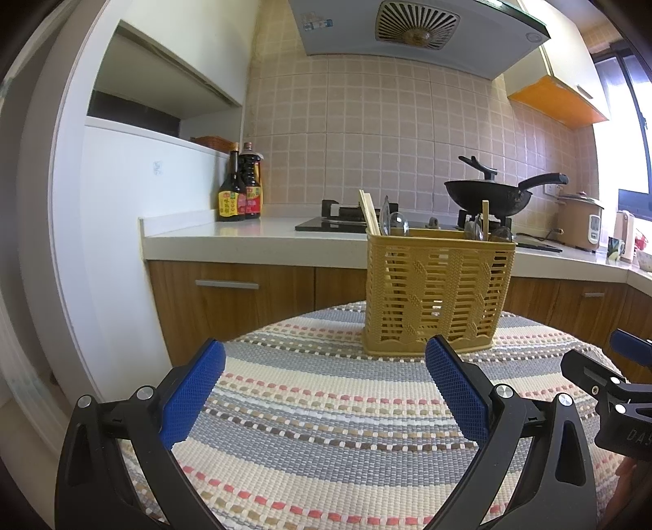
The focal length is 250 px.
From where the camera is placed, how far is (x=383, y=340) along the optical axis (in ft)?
0.94

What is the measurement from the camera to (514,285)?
16.77 inches

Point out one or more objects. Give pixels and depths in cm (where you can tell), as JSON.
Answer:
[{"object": "rice cooker", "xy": [579, 222]}, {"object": "yellow slatted utensil basket", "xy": [438, 292], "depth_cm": 25.8}, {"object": "striped woven cloth", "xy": [326, 408], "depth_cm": 21.1}, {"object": "black wok", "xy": [489, 198]}, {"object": "white counter", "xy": [245, 237], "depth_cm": 43.3}]

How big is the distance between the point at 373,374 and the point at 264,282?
283 millimetres

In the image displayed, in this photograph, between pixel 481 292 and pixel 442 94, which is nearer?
pixel 481 292

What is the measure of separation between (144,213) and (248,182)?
442mm

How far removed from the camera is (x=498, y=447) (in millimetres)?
39

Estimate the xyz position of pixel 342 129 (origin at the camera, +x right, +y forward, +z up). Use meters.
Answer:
(0.068, 0.905, 0.570)

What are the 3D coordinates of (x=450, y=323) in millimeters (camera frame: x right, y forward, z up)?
(148, 267, -62)

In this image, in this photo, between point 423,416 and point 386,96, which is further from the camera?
point 386,96

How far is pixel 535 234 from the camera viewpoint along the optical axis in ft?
3.03

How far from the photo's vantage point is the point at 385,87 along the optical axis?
32.86 inches

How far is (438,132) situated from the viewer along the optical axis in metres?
0.87

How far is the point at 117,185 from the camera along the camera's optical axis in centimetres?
35.9

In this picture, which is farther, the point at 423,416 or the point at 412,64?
the point at 412,64

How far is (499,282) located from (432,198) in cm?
79.8

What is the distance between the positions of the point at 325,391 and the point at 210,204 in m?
0.74

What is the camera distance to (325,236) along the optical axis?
441 mm
